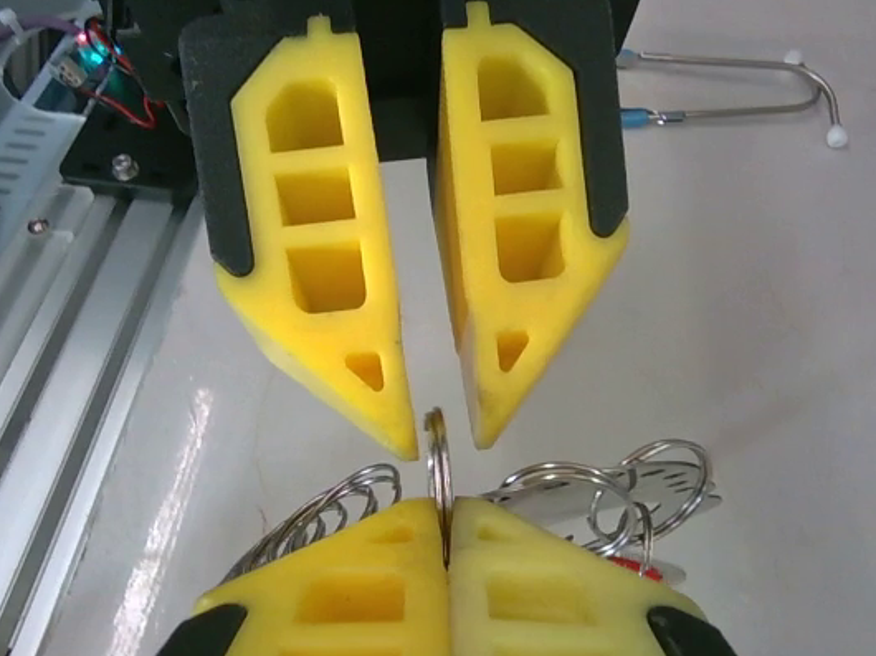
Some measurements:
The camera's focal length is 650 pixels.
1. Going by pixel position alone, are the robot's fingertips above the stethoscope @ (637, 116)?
no
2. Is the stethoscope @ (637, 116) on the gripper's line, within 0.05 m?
no
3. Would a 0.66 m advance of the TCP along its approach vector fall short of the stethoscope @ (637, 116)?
no
